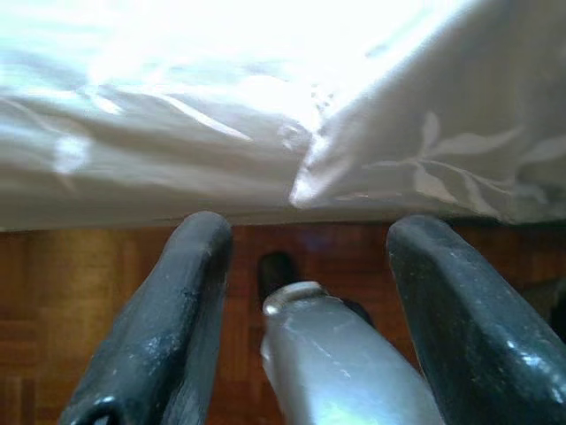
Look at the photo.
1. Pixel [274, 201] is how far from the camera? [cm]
Depth: 25.8cm.
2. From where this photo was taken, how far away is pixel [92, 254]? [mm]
Maybe 703mm.
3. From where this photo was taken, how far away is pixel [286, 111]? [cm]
22.8cm from the camera.
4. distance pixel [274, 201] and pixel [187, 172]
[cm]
My estimate is 6.3cm.
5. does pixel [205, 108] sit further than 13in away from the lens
no
